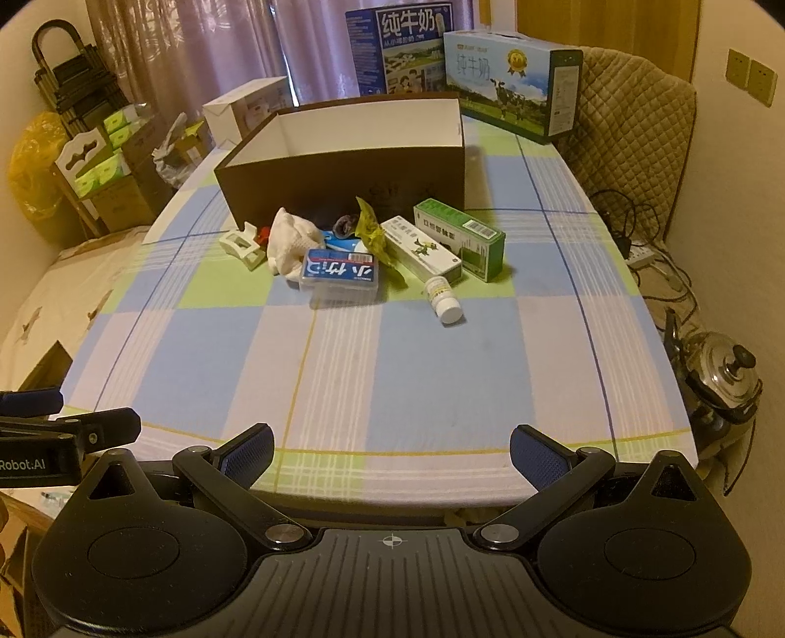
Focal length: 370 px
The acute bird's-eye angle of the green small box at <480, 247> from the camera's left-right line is 48 deg.
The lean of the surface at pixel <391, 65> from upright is 2 deg.
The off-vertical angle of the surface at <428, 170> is 1 deg.
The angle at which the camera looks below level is 50 deg.
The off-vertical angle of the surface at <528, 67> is 0 deg.
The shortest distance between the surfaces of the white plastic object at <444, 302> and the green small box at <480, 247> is 4.1 centimeters.
